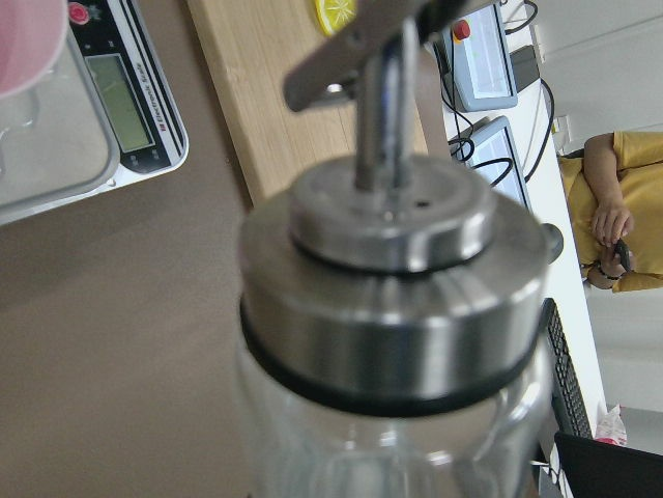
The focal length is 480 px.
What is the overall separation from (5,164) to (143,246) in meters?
0.096

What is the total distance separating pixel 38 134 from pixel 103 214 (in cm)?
6.6

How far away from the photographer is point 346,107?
16.89 inches

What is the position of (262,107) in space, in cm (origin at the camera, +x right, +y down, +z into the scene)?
(-5.2, -10.4, 35.8)

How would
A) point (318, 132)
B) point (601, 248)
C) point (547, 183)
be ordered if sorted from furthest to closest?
point (601, 248), point (547, 183), point (318, 132)

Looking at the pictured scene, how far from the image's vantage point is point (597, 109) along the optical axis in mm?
2138

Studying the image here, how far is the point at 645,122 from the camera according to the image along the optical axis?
2.044 meters

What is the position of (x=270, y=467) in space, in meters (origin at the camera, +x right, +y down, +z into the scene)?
(-0.030, 0.108, 0.235)

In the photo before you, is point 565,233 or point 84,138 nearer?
point 84,138

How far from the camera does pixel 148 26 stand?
12.35 inches

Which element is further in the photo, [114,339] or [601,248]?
[601,248]

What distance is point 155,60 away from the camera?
0.962ft

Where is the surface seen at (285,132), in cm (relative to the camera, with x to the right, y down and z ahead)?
(-3.7, -8.9, 37.2)

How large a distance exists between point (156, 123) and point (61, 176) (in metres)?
0.073

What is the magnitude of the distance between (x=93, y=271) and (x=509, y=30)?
3.105 ft

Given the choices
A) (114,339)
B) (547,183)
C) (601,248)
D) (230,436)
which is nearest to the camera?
(114,339)

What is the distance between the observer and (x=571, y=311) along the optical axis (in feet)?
3.776

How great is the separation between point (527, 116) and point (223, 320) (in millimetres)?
921

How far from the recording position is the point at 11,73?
157 millimetres

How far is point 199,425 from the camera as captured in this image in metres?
0.321

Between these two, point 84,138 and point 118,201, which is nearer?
point 84,138

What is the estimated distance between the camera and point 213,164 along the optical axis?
1.124ft

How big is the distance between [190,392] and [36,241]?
0.133 m
